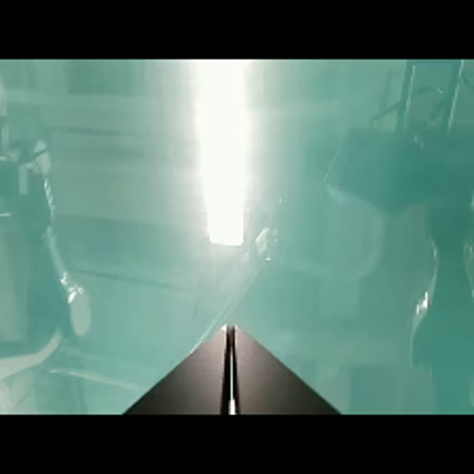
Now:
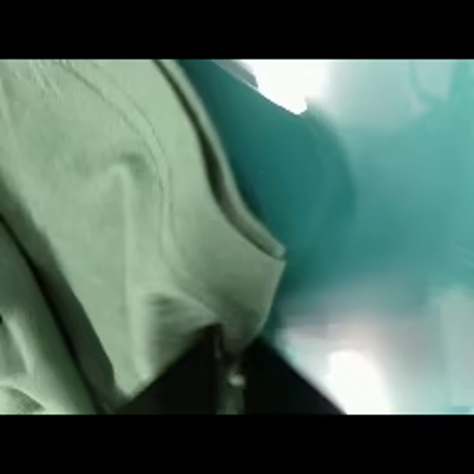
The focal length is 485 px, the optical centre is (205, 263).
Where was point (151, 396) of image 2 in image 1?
on the gripper
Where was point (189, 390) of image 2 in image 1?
on the gripper
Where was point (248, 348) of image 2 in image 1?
on the gripper
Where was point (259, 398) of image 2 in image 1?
on the gripper
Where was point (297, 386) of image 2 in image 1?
on the gripper
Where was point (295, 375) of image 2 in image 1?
on the gripper
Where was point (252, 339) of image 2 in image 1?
on the gripper
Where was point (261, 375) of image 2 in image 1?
on the gripper
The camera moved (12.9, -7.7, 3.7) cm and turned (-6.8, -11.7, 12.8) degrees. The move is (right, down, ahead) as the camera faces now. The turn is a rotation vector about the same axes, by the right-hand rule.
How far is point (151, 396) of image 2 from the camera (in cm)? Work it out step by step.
In image 1: it moves with the camera, so can't triangulate
Depth ≈ 11.2 cm
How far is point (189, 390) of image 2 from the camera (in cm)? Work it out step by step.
In image 1: it moves with the camera, so can't triangulate
Depth ≈ 11.5 cm
